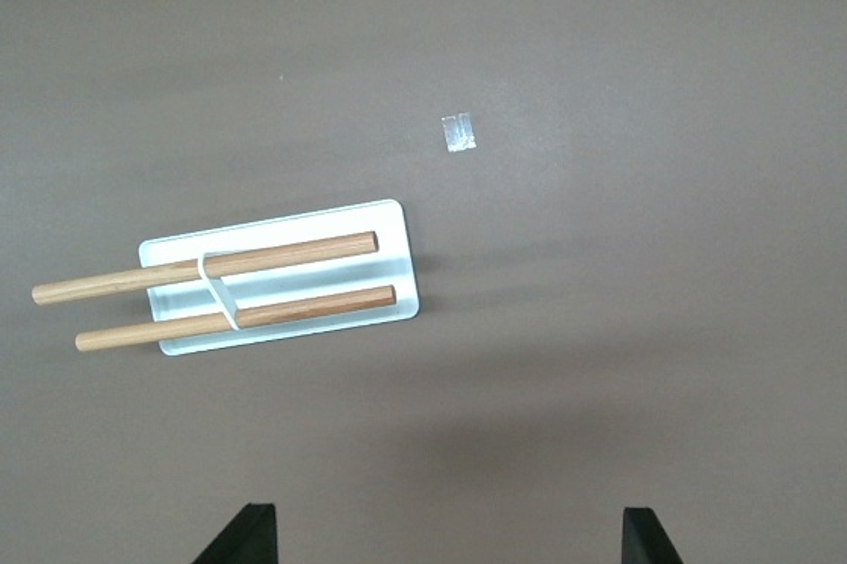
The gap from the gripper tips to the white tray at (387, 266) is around 37 centimetres.
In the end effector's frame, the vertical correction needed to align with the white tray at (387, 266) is 6 centimetres up.
